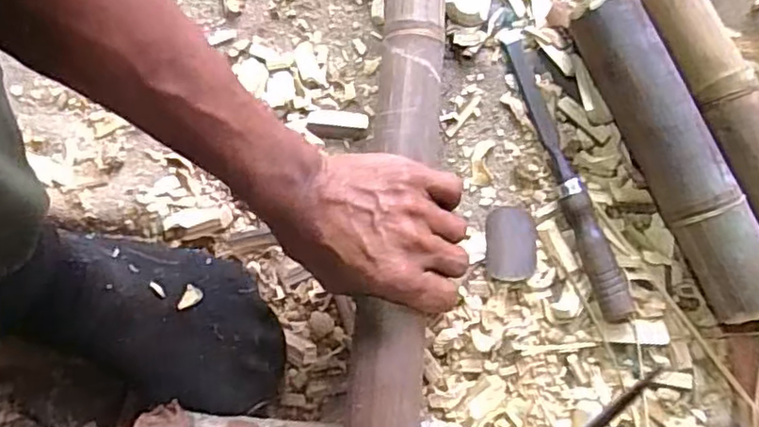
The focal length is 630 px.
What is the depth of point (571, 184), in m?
0.493
